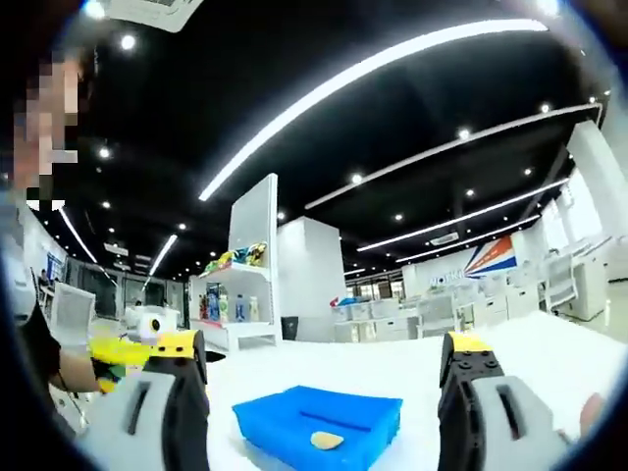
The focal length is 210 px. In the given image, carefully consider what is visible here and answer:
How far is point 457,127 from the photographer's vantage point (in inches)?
81.35

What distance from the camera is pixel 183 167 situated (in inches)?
93.95

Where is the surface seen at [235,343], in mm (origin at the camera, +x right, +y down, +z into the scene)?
(-505, 615, 986)

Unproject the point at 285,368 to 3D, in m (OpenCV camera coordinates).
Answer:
(-0.157, 0.525, 0.689)

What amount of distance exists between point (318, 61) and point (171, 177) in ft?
8.741

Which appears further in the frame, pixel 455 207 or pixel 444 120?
pixel 455 207

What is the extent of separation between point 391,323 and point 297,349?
61.01 inches

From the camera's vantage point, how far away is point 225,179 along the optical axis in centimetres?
233.2

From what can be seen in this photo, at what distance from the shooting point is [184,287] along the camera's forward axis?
19.275ft

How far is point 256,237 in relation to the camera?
1579 millimetres

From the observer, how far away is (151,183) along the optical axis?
2.476m

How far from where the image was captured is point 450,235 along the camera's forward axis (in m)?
5.226

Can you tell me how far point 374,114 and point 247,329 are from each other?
2.425m

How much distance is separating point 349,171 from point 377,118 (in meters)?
0.997

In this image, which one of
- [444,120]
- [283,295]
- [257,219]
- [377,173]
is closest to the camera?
[257,219]

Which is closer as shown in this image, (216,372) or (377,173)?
(216,372)

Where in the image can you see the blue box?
[319,424]

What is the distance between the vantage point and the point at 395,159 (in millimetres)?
2760
